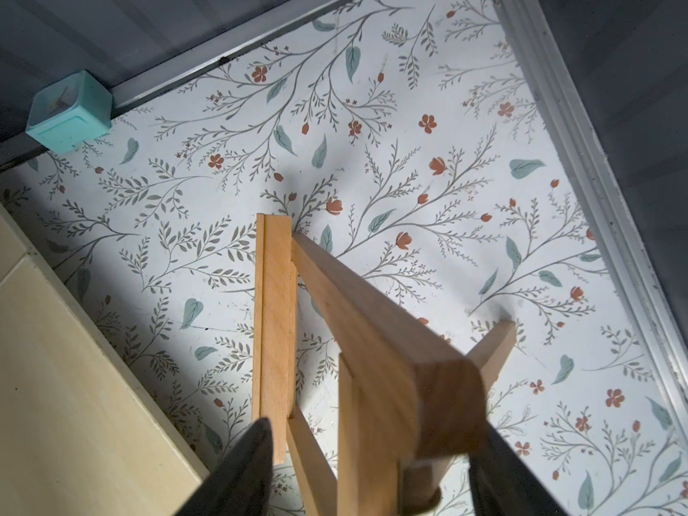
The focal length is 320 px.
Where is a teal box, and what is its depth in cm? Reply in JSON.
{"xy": [71, 108], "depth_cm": 29.2}
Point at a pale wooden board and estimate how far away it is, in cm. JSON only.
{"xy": [58, 466], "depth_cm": 26.6}
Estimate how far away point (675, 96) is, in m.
0.245
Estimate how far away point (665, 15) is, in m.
0.231
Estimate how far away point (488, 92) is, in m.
0.304
